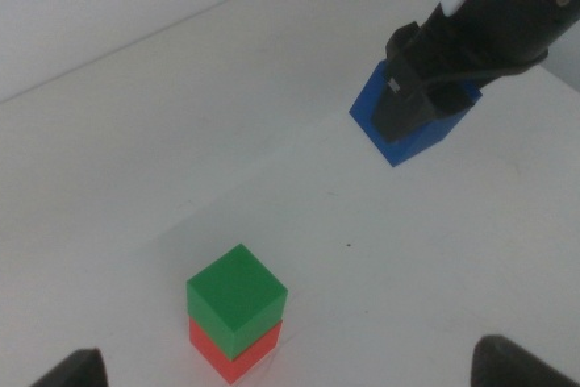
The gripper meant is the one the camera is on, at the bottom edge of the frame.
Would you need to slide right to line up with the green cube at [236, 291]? No
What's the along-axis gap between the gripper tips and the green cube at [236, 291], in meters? The forward offset of the green cube at [236, 291] from the gripper's fingertips along the approach axis is 0.259 meters.
